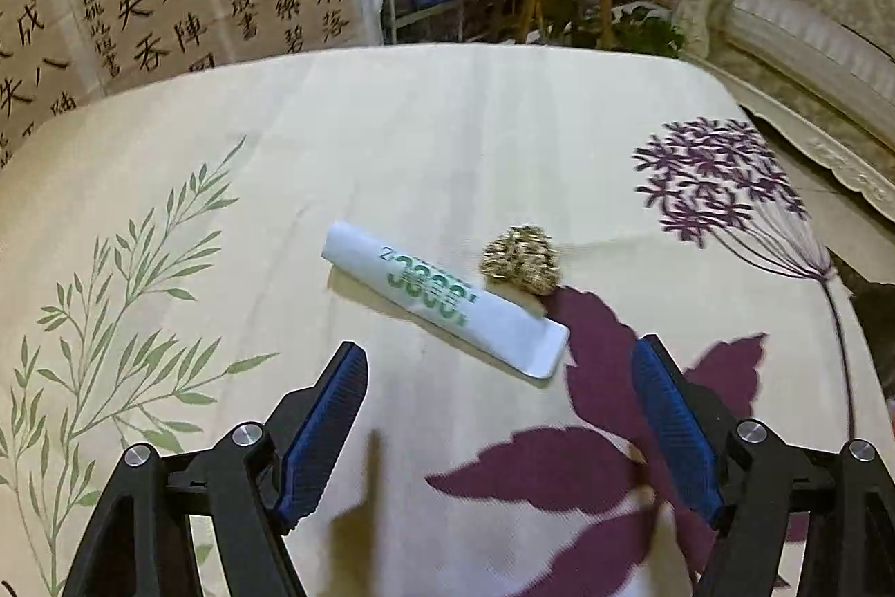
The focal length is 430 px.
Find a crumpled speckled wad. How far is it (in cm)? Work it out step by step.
Location: (522, 260)
Edges: (484, 248), (558, 266)
Apparent size = √((558 − 484)² + (266 − 248)²) = 76 px
True size ≈ 2.8 cm
Depth = focal length × true size / apparent size = 430 × 2.8 / 76 = 15.8 cm
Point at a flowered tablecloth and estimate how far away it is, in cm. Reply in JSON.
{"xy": [424, 134], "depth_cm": 22.1}
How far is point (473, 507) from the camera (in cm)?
10.9
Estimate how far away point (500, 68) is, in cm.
27.0
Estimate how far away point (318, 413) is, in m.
0.080
